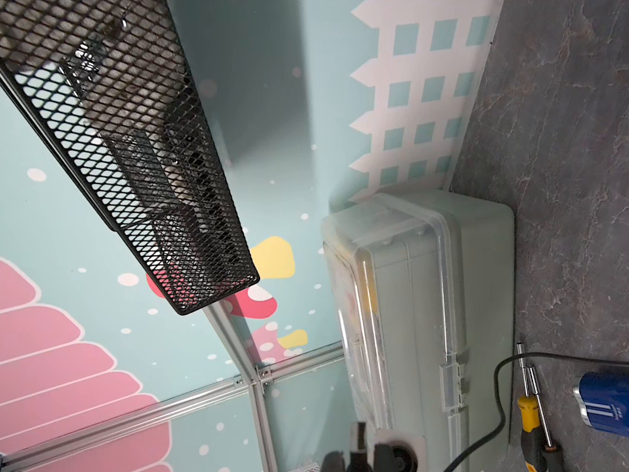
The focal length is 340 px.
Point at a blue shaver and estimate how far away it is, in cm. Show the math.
Location: (614, 398)
Opposite edges: (612, 433), (623, 375)
Apparent size = √((623 - 612)² + (433 - 375)²) = 59 px
Real size ≈ 5.6 cm
Depth = focal length · real size / apparent size = 340 · 5.6 / 59 = 32.3 cm
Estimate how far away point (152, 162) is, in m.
0.236
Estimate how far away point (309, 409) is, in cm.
84.0
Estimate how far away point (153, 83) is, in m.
0.208
